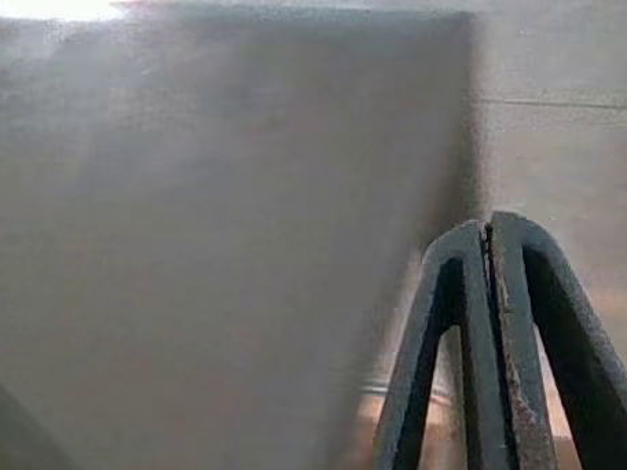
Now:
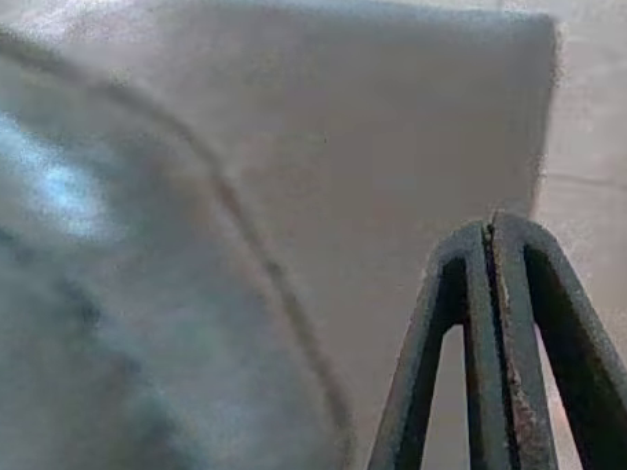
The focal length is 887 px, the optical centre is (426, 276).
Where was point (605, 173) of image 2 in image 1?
[574, 98]
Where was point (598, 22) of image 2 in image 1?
out of view
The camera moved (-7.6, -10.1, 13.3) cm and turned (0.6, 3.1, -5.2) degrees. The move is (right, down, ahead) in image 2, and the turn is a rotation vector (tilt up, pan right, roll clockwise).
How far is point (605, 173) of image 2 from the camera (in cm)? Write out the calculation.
Same point in image 1: (574, 98)
Lens distortion: small
Without the rotation = (574, 98) rotated by (-0.6, -3.1, 5.2) degrees = (540, 121)
Shift in x = 540 - 605 = -65 px
Pixels from centre = 540 - 426 = 114 px
Depth = (focal length * move right - pixels from centre * move ahead) / shift = (887 * (-7.6) - 114 * 13.3) / (-65) = (-6741.2 - 1516.2) / (-65) = -8257.4 / (-65) = 127.0 cm
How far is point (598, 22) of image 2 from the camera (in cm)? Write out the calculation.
Same point in image 1: out of view, so can't triangulate
Estimated depth ≈ 156.1 cm
